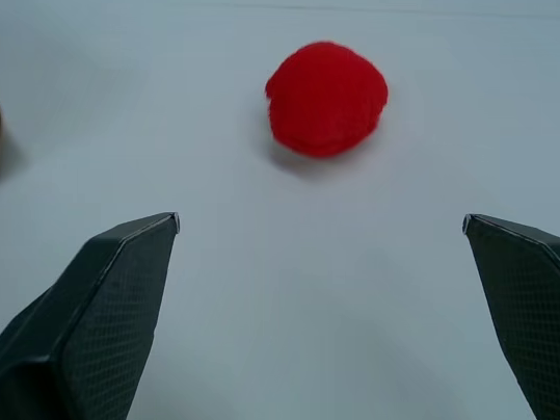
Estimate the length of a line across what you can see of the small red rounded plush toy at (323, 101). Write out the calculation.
Real size ≈ 5.9 cm
Endpoints: (274, 71), (372, 131)
Size in the image = √((372 − 274)² + (131 − 71)²) = 115 px
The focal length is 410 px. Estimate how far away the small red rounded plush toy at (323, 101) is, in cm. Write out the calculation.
Depth = focal length × real size / size in the image = 410 × 5.9 / 115 = 21.0 cm
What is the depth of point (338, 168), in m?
0.22
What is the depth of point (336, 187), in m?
0.21
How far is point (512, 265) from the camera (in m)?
0.08
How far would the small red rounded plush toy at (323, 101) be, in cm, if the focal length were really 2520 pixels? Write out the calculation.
Depth = focal length × real size / size in the image = 2520 × 5.9 / 115 = 129.3 cm
